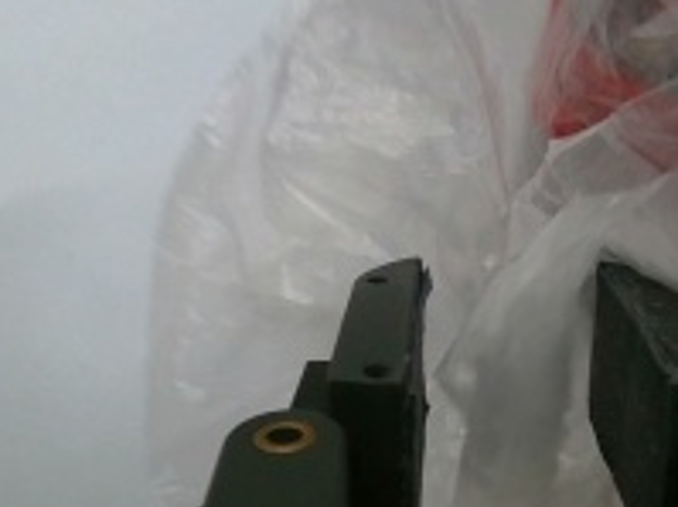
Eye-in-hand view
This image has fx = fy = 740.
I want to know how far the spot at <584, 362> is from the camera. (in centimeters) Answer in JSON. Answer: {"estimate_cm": 9.7}
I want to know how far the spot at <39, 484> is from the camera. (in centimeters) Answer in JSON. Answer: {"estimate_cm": 14.5}
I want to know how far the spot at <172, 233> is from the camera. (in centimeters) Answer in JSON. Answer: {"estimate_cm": 18.4}
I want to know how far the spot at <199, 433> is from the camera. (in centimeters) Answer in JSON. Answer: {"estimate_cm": 14.6}
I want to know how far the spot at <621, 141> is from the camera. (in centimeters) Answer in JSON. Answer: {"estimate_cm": 10.1}
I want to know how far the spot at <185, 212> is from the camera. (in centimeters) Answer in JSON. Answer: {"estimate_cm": 18.5}
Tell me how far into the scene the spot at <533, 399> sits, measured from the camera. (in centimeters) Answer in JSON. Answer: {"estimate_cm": 9.8}
